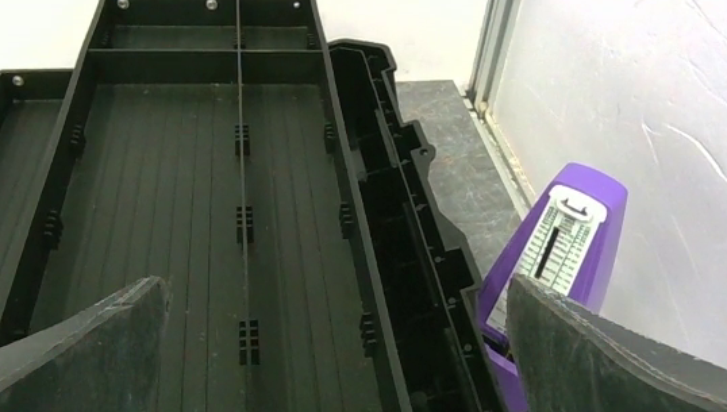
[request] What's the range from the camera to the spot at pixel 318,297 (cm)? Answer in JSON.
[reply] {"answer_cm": 27}
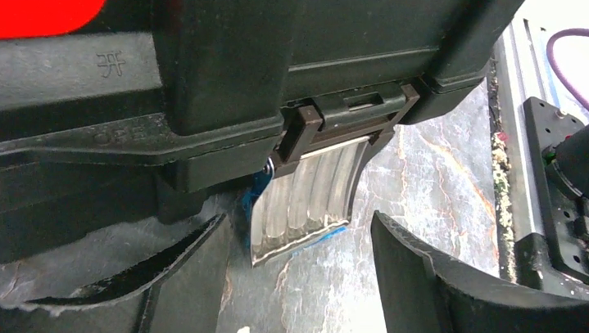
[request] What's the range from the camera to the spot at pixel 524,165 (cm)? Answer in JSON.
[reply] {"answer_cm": 31}
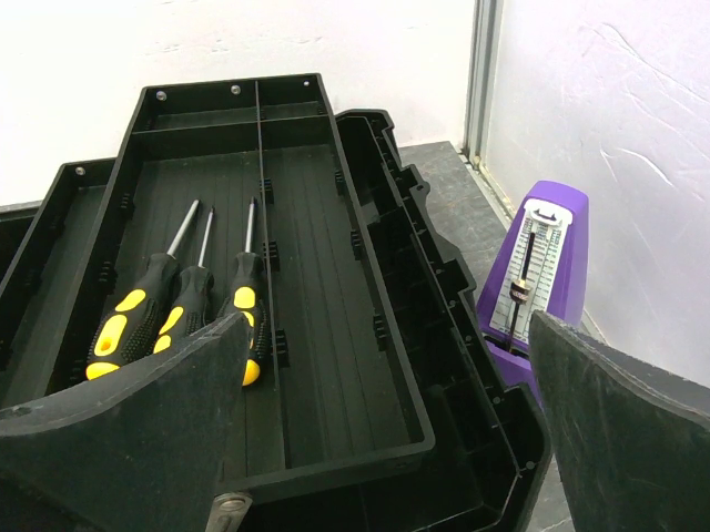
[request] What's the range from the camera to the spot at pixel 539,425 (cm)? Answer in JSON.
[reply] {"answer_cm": 22}
